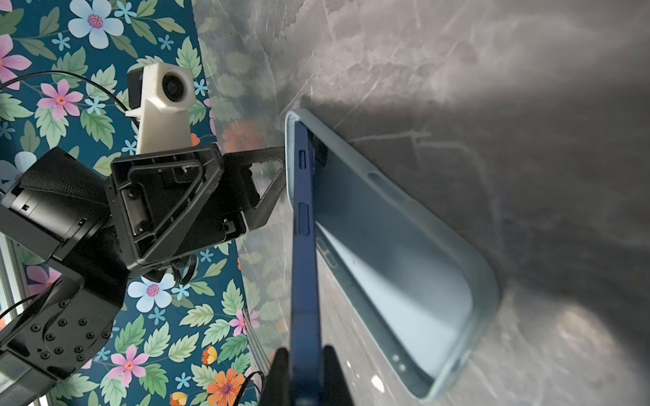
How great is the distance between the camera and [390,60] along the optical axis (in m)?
0.12

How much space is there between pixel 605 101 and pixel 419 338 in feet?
0.33

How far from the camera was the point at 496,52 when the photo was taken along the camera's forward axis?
0.08 meters

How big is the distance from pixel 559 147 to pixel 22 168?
2.459 ft

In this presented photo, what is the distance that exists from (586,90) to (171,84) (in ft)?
0.81

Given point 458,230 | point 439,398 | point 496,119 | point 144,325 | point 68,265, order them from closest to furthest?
1. point 496,119
2. point 458,230
3. point 439,398
4. point 68,265
5. point 144,325

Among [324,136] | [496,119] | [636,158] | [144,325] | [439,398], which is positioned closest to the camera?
[636,158]

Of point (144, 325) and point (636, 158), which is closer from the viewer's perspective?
point (636, 158)

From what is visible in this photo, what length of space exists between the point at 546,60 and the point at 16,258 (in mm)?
750

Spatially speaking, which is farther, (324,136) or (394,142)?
(324,136)

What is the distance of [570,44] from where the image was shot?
7.0cm

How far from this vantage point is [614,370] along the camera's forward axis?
0.08 m

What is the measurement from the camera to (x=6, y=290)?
49.4cm

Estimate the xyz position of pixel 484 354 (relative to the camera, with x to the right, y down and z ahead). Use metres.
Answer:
(0.053, 0.048, 0.111)

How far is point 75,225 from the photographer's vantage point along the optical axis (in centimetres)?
23.1

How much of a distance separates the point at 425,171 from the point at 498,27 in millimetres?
47

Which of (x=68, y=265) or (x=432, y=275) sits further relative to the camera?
(x=68, y=265)

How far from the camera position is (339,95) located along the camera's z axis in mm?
155

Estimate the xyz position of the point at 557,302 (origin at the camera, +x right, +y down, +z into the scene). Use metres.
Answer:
(0.060, 0.024, 0.086)

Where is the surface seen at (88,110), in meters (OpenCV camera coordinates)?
(-0.460, -0.169, 0.546)

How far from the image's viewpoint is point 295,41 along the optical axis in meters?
0.19

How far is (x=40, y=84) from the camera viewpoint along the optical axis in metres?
0.51

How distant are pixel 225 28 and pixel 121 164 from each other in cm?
23.3
